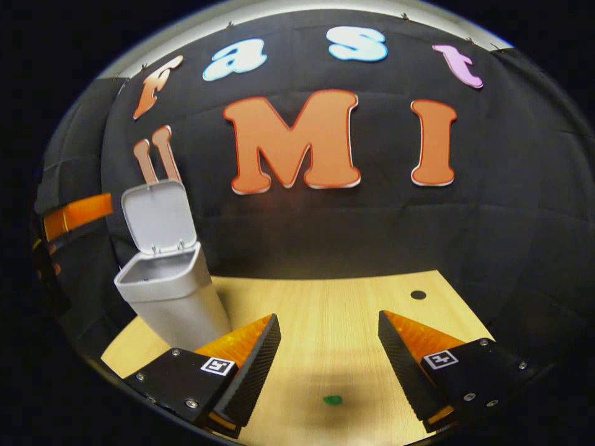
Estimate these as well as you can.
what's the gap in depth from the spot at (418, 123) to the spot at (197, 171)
13 cm

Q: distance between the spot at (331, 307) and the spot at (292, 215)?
34 cm

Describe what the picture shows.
A fisheye view shows two black and orange gripper fingers over a light wood-grain table with a grey bin whose lid is open, a small green object, and a black curtain decorated with orange, blue and pink letters behind it.

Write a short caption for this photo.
A gripper faces an open grey bin on a wooden table, with colourful letters on a black backdrop.

